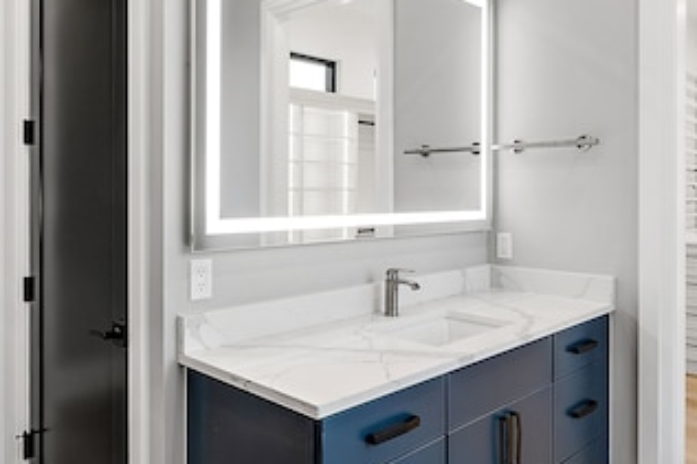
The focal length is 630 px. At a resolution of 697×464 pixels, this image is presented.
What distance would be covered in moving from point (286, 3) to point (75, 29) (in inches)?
28.6

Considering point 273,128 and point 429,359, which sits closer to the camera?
point 429,359

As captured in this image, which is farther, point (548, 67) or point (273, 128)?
point (548, 67)

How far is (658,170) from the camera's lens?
2.19m

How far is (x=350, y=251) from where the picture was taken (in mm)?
2115

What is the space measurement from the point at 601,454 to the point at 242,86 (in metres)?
1.82

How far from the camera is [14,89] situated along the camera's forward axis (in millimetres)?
2260

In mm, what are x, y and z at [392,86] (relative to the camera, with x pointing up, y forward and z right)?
(551, 2335, 165)

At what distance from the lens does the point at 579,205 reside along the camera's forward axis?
2.44 m

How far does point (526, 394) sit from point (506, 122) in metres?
1.22

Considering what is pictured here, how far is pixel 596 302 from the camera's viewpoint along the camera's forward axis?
2.35 m

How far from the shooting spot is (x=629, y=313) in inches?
91.1

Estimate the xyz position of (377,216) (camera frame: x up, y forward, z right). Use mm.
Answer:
(59, 2223, 101)

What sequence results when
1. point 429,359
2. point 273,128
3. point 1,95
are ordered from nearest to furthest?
point 429,359
point 273,128
point 1,95

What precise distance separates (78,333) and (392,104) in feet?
4.47

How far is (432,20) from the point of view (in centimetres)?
241

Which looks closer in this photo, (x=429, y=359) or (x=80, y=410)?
(x=429, y=359)

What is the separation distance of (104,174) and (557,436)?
165 centimetres

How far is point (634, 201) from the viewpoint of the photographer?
2.27 meters

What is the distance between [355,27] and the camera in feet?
7.06

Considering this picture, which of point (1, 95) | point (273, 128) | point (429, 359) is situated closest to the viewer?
point (429, 359)

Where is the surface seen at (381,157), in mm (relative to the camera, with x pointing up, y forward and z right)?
(277, 2275, 120)

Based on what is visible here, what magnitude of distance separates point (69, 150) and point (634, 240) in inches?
79.4
